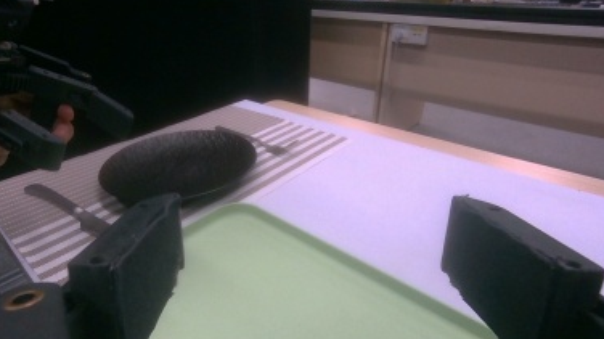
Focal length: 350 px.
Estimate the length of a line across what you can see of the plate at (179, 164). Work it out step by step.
Physical size ≈ 20.5 cm
Edges: (98, 178), (255, 155)
Size in pixels = sqrt((255 - 98)^2 + (178 - 155)^2) = 159 px
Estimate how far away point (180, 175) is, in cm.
48.2
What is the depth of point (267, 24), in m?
0.933
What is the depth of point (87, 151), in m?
0.604
